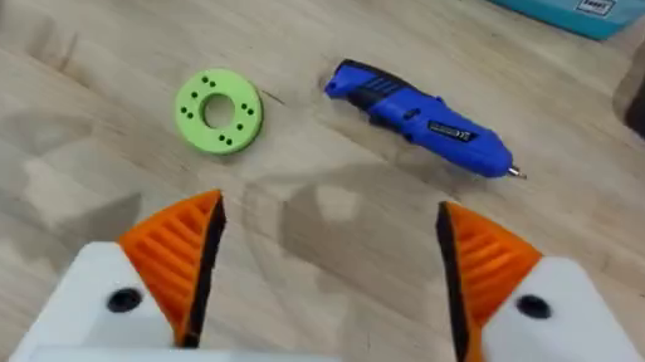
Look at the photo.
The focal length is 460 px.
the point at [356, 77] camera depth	46.2 cm
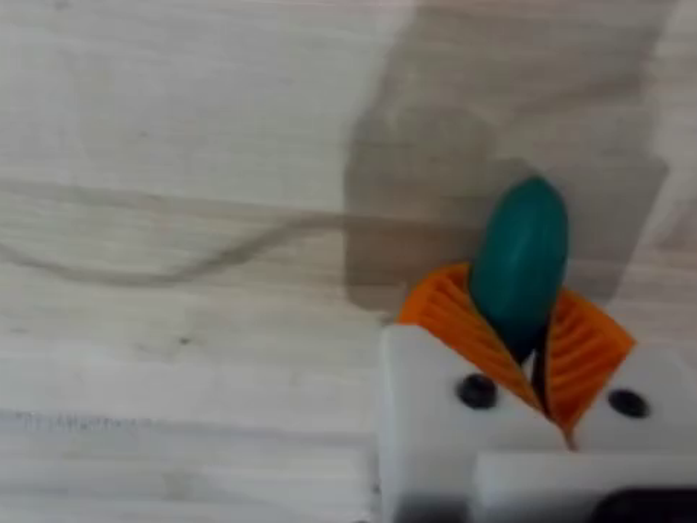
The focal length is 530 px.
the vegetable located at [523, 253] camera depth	17.2 cm
